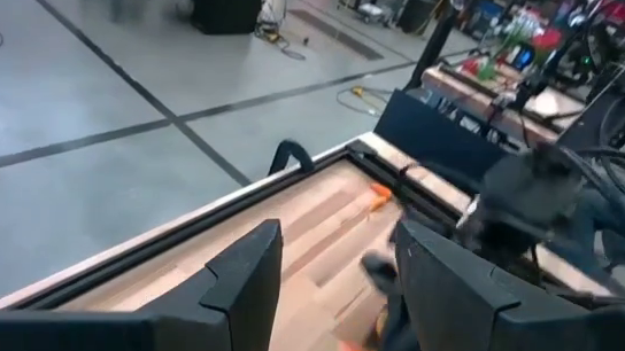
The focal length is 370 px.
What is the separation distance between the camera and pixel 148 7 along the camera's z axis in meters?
3.667

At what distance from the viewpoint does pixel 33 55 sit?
2404 mm

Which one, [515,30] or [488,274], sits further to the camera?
[515,30]

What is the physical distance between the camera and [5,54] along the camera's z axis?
7.587 ft

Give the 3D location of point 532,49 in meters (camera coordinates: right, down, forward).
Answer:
(1.113, -0.636, 1.873)

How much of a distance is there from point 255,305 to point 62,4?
403.9 cm

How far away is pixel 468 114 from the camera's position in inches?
67.94

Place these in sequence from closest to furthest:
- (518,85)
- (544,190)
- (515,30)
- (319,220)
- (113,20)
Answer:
(544,190), (319,220), (518,85), (515,30), (113,20)

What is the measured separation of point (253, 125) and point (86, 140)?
1031mm

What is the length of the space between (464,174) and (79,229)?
1.691 metres

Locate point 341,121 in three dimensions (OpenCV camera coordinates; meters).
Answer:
(0.242, -0.450, 3.078)

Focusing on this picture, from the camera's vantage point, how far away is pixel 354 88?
367.9 centimetres

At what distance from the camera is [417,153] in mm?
1829

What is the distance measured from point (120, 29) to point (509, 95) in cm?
302.6

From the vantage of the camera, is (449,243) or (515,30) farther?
(515,30)

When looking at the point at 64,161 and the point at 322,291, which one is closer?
the point at 322,291

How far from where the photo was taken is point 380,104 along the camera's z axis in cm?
359.0

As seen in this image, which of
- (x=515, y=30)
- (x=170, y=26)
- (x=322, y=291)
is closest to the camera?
(x=322, y=291)

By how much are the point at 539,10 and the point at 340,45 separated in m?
3.097

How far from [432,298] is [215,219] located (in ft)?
1.769

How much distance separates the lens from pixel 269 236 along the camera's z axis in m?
0.091

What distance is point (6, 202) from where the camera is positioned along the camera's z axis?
151.8 centimetres

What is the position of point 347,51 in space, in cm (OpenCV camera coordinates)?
(43.1, -153.2, 456.9)
